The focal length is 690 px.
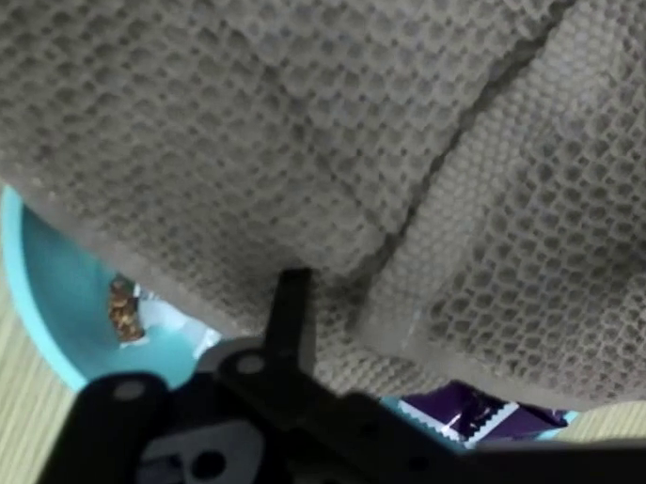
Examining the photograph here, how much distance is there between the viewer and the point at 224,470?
0.11 meters

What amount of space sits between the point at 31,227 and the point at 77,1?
0.199ft

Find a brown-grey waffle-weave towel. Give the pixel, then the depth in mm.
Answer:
(326, 74), 133 mm

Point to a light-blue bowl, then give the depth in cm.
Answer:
(14, 251), 15.6 cm

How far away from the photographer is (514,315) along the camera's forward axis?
165 millimetres

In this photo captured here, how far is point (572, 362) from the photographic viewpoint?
0.17 meters

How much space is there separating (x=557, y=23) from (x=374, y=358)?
3.46 inches

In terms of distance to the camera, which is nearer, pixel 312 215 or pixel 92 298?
pixel 312 215

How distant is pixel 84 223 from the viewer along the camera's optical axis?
0.494 ft

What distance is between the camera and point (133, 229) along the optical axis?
0.15m

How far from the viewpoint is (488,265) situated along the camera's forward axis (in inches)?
6.28

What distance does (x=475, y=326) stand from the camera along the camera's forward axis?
0.537 ft

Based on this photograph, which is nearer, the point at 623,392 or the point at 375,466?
the point at 375,466

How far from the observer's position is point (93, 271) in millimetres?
180

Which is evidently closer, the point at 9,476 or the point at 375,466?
the point at 375,466

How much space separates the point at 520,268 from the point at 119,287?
101 millimetres

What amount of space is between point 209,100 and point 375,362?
76 millimetres

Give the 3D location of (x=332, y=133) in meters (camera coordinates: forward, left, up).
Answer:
(0.139, -0.002, 0.022)

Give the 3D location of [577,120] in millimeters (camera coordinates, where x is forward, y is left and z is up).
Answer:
(147, -56, 27)

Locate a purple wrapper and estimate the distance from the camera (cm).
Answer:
(459, 408), 22.5 cm
